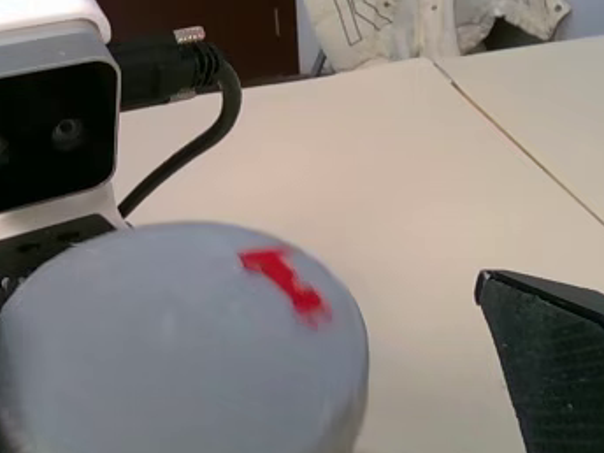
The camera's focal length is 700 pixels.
The estimated depth of the spot at column 162, row 313 from the camera is nine centimetres.
Between the spot at column 453, row 50 and the spot at column 14, row 43, the one more in the foreground is the spot at column 14, row 43.
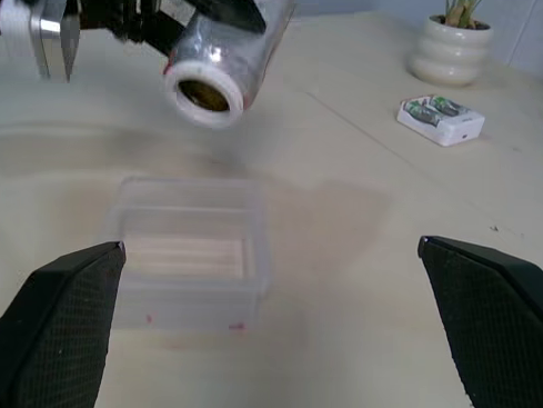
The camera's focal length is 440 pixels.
The estimated depth of the spot at column 10, row 189 from the camera is thirty-four centimetres.
Between the spot at column 91, row 405 and the spot at column 51, row 66, the one more in the foreground is the spot at column 91, row 405.
